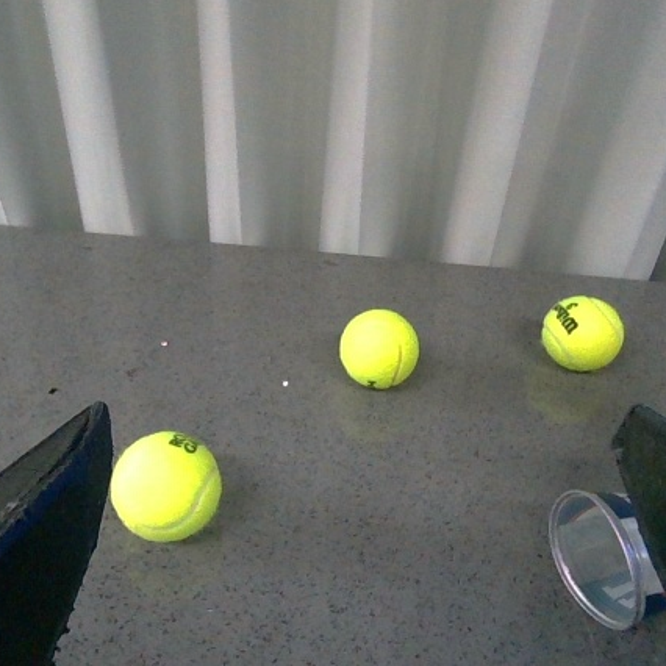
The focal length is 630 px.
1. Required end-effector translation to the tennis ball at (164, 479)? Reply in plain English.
In the tool frame, the tennis ball at (164, 479) is offset from the fingertips by 9.1 cm left, 20.6 cm down and 18.9 cm forward.
